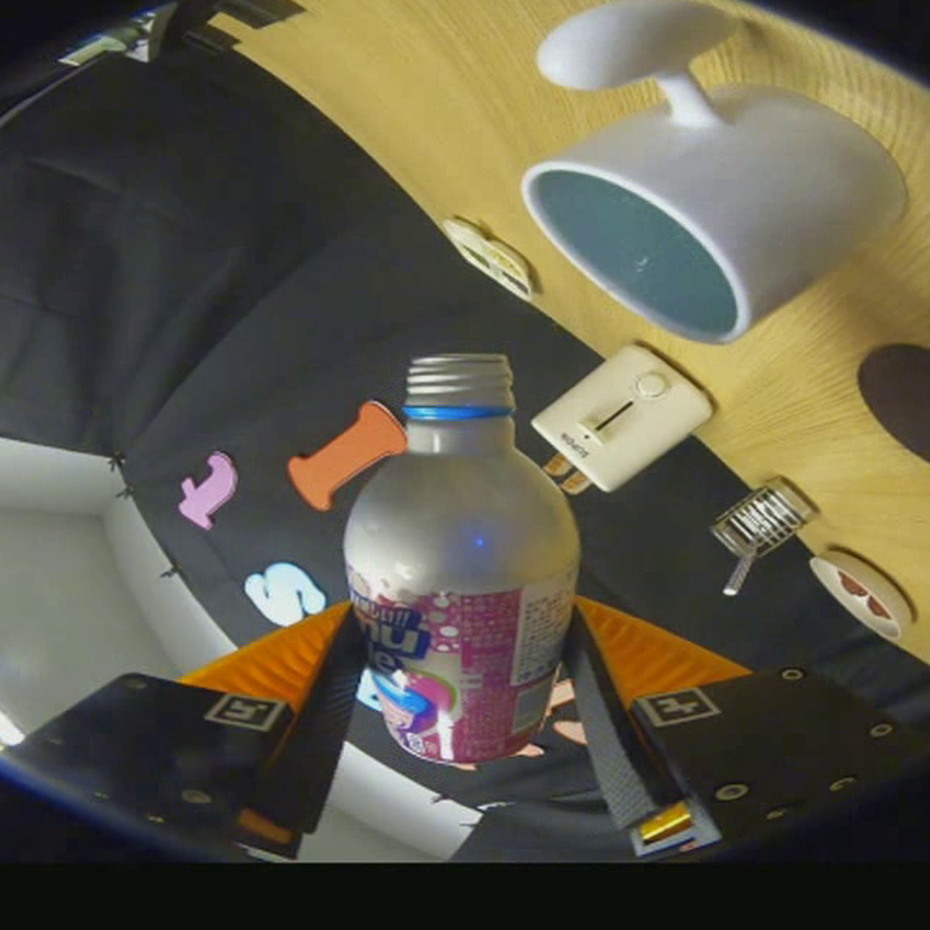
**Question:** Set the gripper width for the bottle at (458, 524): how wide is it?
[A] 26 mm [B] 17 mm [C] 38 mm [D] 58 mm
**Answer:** D

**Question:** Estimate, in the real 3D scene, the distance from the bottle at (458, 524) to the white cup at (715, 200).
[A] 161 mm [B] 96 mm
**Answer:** B

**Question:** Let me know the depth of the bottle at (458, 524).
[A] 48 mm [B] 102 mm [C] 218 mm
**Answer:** B

